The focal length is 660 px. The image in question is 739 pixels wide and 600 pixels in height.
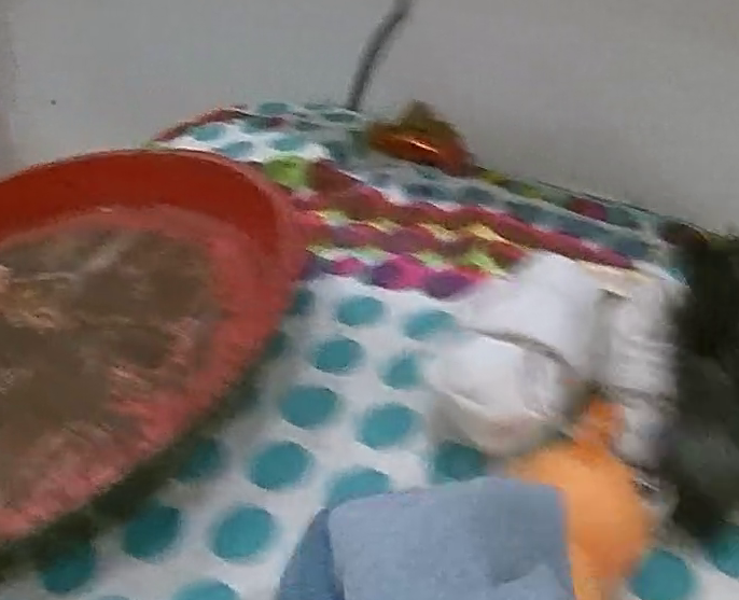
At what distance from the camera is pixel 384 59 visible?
18.36 inches

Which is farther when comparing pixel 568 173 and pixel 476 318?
pixel 568 173

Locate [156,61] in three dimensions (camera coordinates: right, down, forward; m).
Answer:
(-0.209, -0.238, 0.596)

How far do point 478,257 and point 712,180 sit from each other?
0.165 m

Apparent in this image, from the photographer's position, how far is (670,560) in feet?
0.640

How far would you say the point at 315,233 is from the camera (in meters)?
0.379

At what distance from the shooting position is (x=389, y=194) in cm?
41.6

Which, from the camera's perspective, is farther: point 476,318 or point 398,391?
point 398,391

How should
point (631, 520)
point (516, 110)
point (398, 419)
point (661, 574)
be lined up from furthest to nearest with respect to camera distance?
1. point (516, 110)
2. point (398, 419)
3. point (661, 574)
4. point (631, 520)

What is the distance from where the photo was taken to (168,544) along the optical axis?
0.696 ft

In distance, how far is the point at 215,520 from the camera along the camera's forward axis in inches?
8.64

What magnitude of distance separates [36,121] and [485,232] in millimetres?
673

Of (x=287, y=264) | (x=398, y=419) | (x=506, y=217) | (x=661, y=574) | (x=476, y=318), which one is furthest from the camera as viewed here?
(x=506, y=217)

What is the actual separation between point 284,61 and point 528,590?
50.0 centimetres

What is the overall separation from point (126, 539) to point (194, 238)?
21.0cm

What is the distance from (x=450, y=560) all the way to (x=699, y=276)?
0.519 feet

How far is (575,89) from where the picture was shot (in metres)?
0.397

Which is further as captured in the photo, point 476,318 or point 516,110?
point 516,110

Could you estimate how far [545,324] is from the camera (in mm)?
224

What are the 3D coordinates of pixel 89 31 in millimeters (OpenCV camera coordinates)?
(-302, -299, 629)

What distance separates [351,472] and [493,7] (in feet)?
1.040

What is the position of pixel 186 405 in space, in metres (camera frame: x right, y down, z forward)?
(-0.062, 0.034, 0.216)

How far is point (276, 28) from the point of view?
50.5 centimetres
